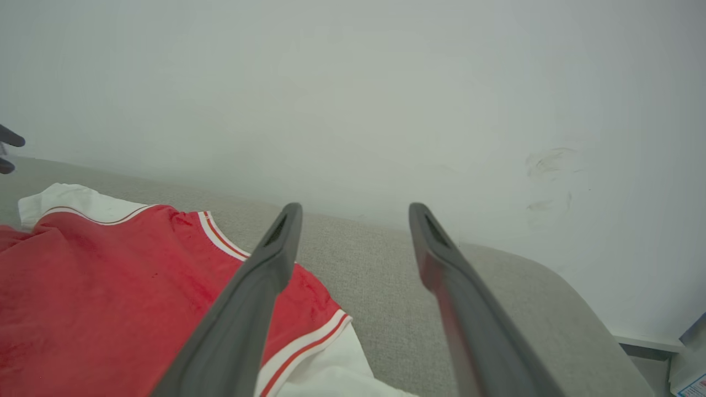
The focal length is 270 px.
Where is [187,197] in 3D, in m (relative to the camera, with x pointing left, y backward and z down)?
(0.256, -0.415, 0.001)

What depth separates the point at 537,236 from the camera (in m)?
0.57

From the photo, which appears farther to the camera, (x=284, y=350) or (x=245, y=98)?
(x=245, y=98)

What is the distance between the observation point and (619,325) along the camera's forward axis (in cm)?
63.4

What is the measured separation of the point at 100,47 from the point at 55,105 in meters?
0.23

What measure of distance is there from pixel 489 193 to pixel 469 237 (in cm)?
11.1

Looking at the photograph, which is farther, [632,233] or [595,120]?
[632,233]

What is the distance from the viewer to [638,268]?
0.56 metres

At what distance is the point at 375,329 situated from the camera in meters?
0.25

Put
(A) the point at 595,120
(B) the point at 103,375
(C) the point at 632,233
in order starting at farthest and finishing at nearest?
(C) the point at 632,233 → (A) the point at 595,120 → (B) the point at 103,375

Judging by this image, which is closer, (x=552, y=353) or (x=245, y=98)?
(x=552, y=353)

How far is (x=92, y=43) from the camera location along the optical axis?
53.0 cm

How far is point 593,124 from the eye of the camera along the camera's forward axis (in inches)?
18.03

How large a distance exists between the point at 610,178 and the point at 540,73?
9.92 inches

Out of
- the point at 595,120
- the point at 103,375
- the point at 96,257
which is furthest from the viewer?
the point at 595,120

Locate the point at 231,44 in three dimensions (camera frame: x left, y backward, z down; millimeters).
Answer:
(222, -492, -283)

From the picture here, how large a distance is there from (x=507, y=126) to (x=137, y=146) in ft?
2.64

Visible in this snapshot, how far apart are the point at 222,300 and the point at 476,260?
38.9cm

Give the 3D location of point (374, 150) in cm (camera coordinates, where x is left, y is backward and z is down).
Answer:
(-4.6, -53.9, -9.2)

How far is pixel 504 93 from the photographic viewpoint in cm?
45.9

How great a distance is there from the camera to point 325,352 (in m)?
0.22

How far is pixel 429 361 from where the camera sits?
0.760 ft

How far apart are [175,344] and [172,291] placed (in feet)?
0.18
